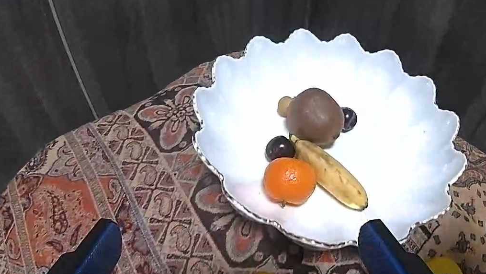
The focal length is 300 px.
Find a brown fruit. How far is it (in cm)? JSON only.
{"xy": [315, 117], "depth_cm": 29.2}
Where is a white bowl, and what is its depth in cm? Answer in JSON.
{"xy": [401, 101], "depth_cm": 32.6}
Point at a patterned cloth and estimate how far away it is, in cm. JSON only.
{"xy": [129, 196], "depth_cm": 28.6}
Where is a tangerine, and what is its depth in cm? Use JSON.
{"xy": [289, 181], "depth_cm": 24.6}
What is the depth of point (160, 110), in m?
0.367
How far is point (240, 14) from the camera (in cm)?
46.0
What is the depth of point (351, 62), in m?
0.359
